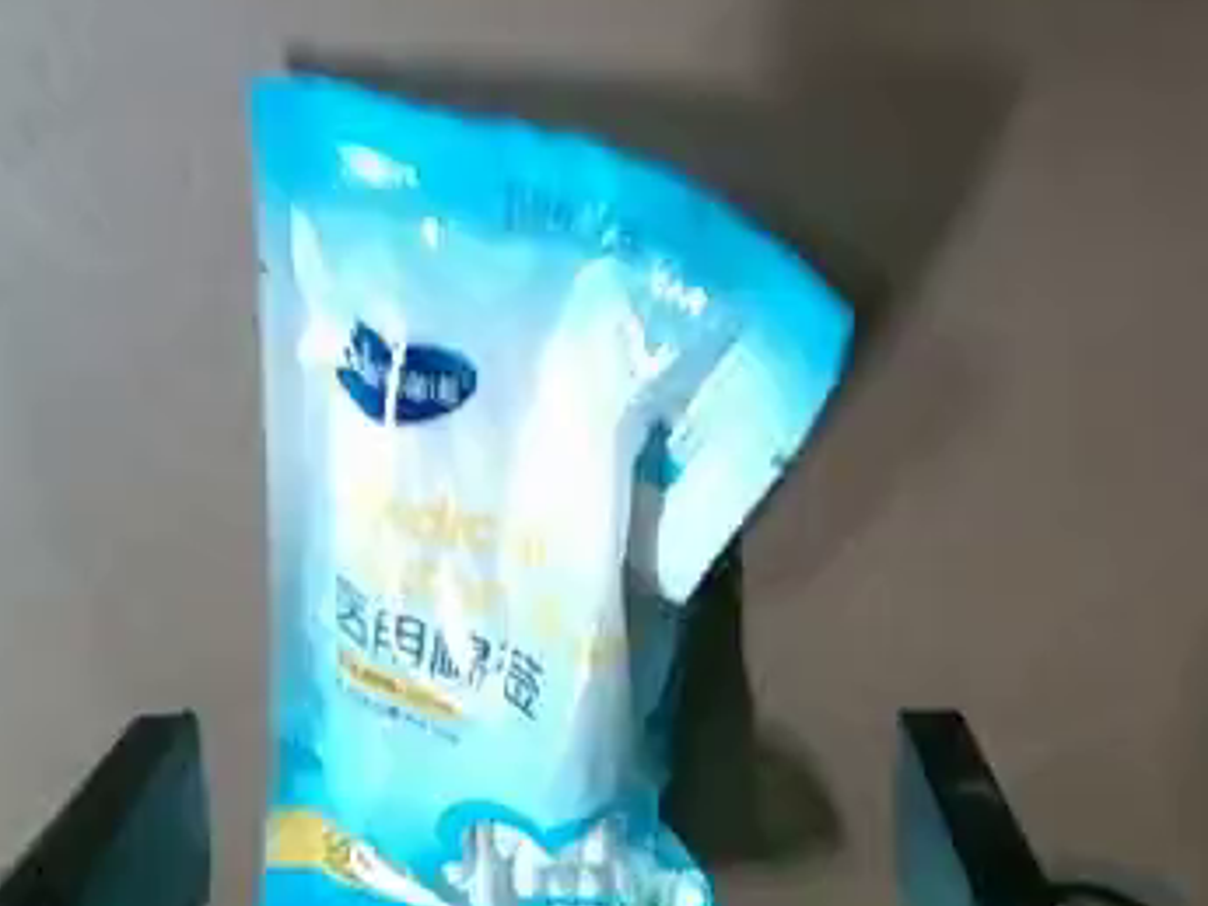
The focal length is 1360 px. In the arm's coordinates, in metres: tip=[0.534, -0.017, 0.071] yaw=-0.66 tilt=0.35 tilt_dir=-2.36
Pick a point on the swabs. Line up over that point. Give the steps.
Swabs: pixel (512, 540)
Going straight down, the gripper lands at: (594, 477)
Gap right in the image: about -0.012 m
Gap up in the image: about -0.013 m
Image right, in the arm's axes = (cos(yaw), sin(yaw)) = (cos(-0.66), sin(-0.66)) = (0.790, -0.613)
Image up, in the arm's axes = (-sin(yaw), cos(yaw)) = (0.613, 0.790)
Move = gap right * image right + gap up * image up = -0.012 * (0.790, -0.613) + (-0.013) * (0.613, 0.790) = (-0.017, -0.003) m
Target = tip + move = (0.534, -0.017) + (-0.017, -0.003) = (0.517, -0.020) m
Length of the move = sqrt((-0.017)^2 + (-0.003)^2) = 0.017 m
Lined up before moving (within 0.02 m)? 0.017 < 0.02, so yes
